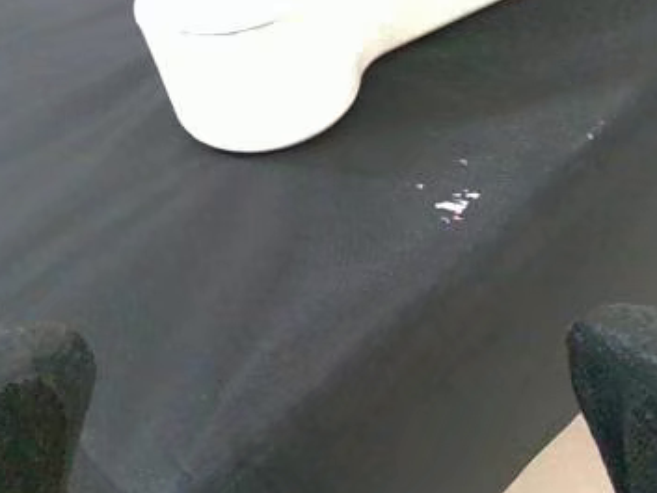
Query: Estimate, in the real 3D scene, the distance from point <181, 116> to point <23, 341>. No need to be exact. Write numbers in words.
Result: Six inches.
Query: does point <181, 116> sit closer to the lens than point <73, 447> does
Result: Nope.
Query: is point <321, 471> behind point <509, 339> depth-wise
Result: Nope.
